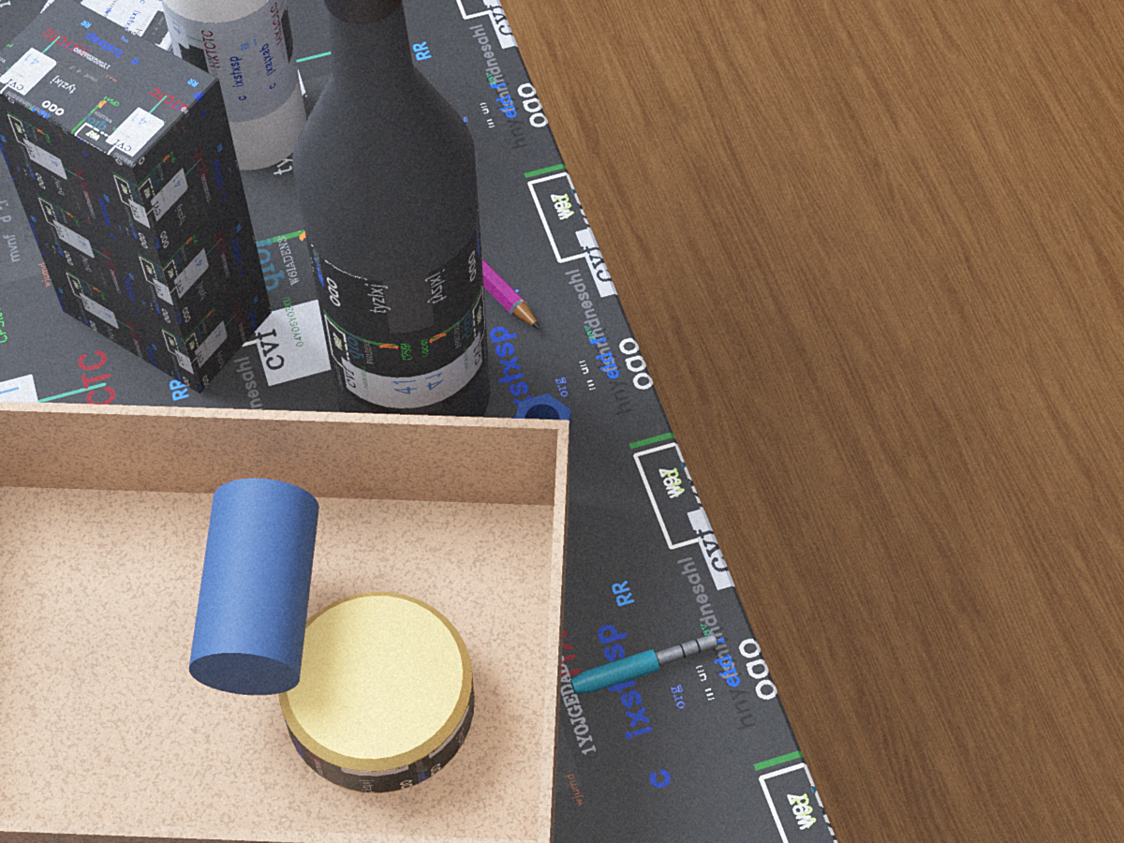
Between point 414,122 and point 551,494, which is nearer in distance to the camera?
point 414,122

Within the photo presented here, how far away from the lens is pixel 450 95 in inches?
43.58

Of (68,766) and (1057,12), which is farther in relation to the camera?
(1057,12)

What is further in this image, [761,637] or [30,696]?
[761,637]

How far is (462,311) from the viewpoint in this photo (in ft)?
2.978

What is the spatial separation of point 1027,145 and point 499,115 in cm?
129.8

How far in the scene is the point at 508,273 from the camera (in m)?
1.047

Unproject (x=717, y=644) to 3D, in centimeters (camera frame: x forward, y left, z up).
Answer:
(93.4, -7.1, -10.2)

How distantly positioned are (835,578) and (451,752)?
1140 millimetres

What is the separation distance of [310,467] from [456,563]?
8.2cm

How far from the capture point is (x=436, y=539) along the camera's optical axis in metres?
0.965

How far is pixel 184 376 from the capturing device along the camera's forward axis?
100.3 centimetres

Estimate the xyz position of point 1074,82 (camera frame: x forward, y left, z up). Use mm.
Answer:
(2312, -580, 383)

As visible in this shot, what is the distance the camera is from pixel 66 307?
40.48 inches

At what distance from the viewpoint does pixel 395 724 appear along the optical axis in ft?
2.887

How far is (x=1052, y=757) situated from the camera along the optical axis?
1899mm

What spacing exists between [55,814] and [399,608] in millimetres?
175
